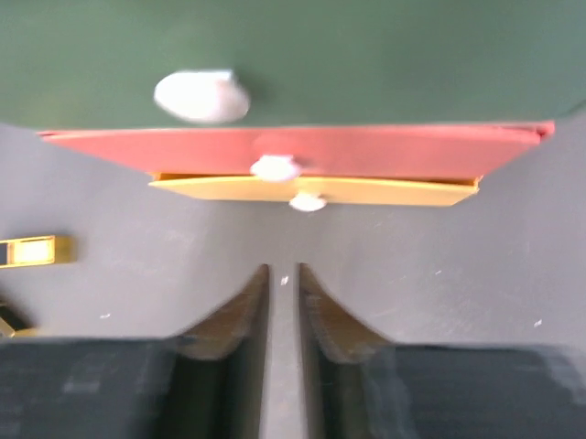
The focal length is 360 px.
What's the approach-axis offset to the gold case at [32, 249] from the fingertips in cm?
Answer: 9.3 centimetres
Lateral shift needed to align the end effector with the gold case at [32, 249] in cm?
Answer: left by 21.2 centimetres
gap between jaw tips and the drawer box at [293, 151] in cm?
Answer: 4.9 centimetres
